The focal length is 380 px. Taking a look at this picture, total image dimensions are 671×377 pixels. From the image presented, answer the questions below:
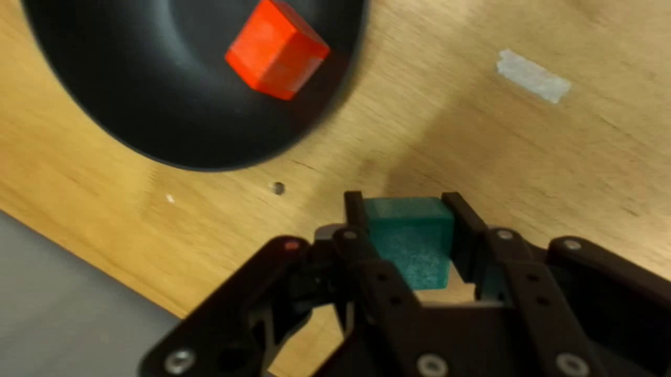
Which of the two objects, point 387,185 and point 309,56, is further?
point 387,185

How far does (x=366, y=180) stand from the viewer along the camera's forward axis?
0.834ft

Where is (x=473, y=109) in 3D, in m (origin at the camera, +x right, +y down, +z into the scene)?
(0.080, -0.047, 0.225)

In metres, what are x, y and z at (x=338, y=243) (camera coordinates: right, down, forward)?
(0.001, 0.017, 0.121)

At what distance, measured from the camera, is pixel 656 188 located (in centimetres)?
21.7

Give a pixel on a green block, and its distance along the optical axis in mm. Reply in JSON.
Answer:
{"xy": [412, 251], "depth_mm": 152}

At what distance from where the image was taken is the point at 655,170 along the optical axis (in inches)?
8.45

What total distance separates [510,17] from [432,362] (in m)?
0.20

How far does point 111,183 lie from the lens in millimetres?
305

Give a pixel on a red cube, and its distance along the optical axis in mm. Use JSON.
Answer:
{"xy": [278, 49], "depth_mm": 197}

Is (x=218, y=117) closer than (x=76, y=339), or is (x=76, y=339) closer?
(x=218, y=117)

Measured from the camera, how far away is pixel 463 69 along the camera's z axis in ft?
0.72

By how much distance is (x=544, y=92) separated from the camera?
21.4 centimetres

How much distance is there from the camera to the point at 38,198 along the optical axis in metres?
0.33

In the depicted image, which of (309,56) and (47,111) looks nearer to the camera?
(309,56)

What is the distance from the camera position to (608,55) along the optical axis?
20.2cm

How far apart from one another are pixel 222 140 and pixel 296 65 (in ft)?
0.20

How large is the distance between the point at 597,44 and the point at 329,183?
0.17 m

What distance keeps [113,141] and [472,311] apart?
29.1 centimetres
